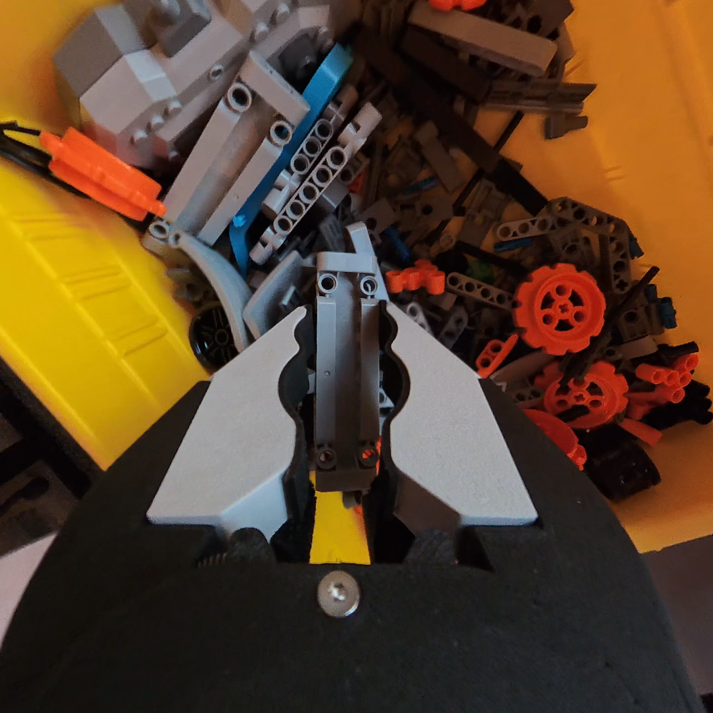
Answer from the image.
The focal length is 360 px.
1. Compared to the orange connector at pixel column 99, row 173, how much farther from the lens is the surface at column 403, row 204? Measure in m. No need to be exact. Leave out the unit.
0.05
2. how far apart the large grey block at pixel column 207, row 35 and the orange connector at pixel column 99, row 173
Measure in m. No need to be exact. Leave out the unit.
0.05
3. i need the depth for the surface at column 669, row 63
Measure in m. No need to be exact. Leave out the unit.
0.11
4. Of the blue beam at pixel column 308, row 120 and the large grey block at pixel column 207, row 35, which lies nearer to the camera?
large grey block
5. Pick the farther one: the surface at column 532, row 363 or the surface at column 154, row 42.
surface at column 532, row 363
